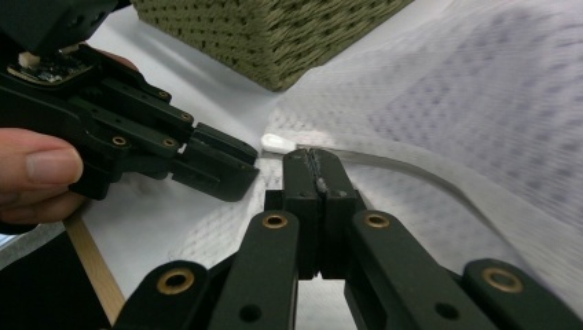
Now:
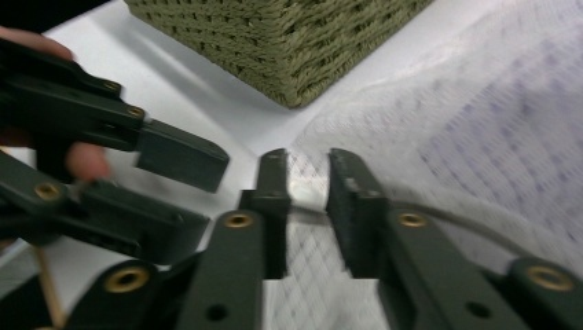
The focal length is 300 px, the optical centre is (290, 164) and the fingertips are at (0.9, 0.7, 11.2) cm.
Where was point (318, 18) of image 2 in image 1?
[296, 21]
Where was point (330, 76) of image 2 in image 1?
[305, 67]
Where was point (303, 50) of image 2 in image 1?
[284, 44]
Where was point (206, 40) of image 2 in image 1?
[208, 39]
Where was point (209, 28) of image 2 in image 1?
[211, 28]
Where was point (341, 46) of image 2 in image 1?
[314, 44]
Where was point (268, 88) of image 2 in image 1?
[257, 75]
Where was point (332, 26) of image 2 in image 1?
[306, 28]
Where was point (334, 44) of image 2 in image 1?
[308, 42]
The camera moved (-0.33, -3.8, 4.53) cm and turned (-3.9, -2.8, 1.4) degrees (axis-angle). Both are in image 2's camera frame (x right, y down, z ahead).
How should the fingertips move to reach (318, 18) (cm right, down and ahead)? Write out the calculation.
In image 1: (296, 21)
Lens distortion: small
With the camera's turn undone = (296, 21) rotated by (3.9, 2.8, -1.4) degrees = (307, -6)
Disparity in y = -6 - 18 = -24 px
Pixels from centre = -6 - 164 = -170 px
Depth = (focal length · move down - pixels from centre · move ahead) / disparity = (300 · (-3.8) - (-170) · 4.53) / (-24) = (-1140 - (-770.1)) / (-24) = -369.9 / (-24) = 15.4 cm
Right of the camera = (x - centre x) · depth / focal length = (318 - 290) · 15.4 / 300 = 1.4 cm
Down from the camera = (y - centre y) · depth / focal length = (18 - 164) · 15.4 / 300 = -7.5 cm
From the fingertips = (right, down, depth) - fingertips = (1.4, -7.5, 15.4) - (0.9, 0.7, 11.2) = (0.5, -8.2, 4.2) cm
Between the fingers? no
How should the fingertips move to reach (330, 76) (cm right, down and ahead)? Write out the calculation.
In image 1: (305, 67)
Lens distortion: small
With the camera's turn undone = (305, 67) rotated by (3.9, 2.8, -1.4) degrees = (318, 43)
Disparity in y = 43 - 76 = -33 px
Pixels from centre = 43 - 164 = -121 px
Depth = (focal length · move down - pixels from centre · move ahead) / disparity = (300 · (-3.8) - (-121) · 4.53) / (-33) = (-1140 - (-548.13)) / (-33) = -591.87 / (-33) = 17.9 cm
Right of the camera = (x - centre x) · depth / focal length = (330 - 290) · 17.9 / 300 = 2.4 cm
Down from the camera = (y - centre y) · depth / focal length = (76 - 164) · 17.9 / 300 = -5.3 cm
From the fingertips = (right, down, depth) - fingertips = (2.4, -5.3, 17.9) - (0.9, 0.7, 11.2) = (1.5, -6.0, 6.7) cm
Between the fingers? no
